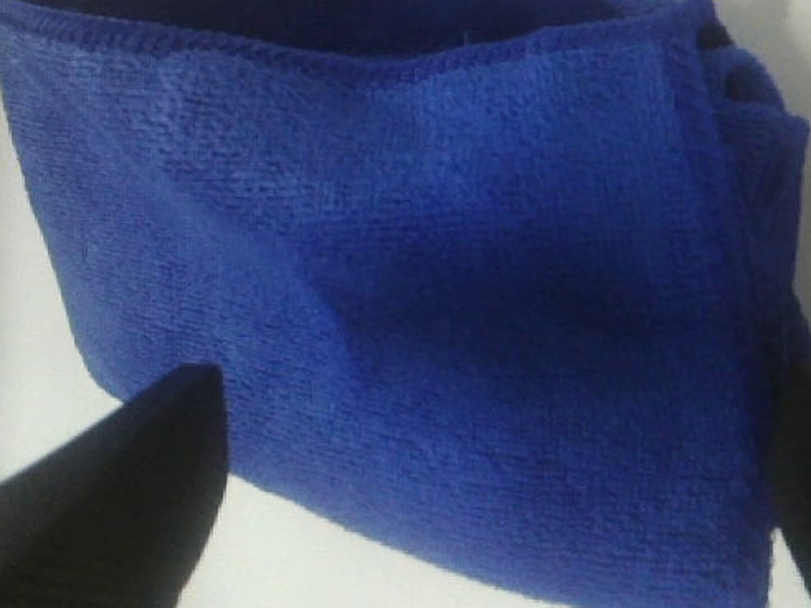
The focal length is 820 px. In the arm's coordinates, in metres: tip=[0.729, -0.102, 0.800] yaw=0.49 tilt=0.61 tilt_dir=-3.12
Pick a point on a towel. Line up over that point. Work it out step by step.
Towel: pixel (464, 207)
Where the gripper would land: (509, 421)
Offset right in the picture ~ -0.009 m
Offset up in the picture ~ 0.031 m
Picture right, in the arm's axes = (cos(yaw), sin(yaw)) = (cos(0.49), sin(0.49)) = (0.882, 0.471)
Picture up, in the arm's axes = (-sin(yaw), cos(yaw)) = (-0.471, 0.882)
Move = offset right * picture right + offset up * picture up = -0.009 * (0.882, 0.471) + 0.031 * (-0.471, 0.882) = (-0.023, 0.023) m
Goal = tip + move = (0.729, -0.102) + (-0.023, 0.023) = (0.706, -0.079) m
Length of the move = sqrt((-0.023)**2 + 0.023**2) = 0.033 m
Already lined up (within 0.02 m)? 0.033 >= 0.02, so no
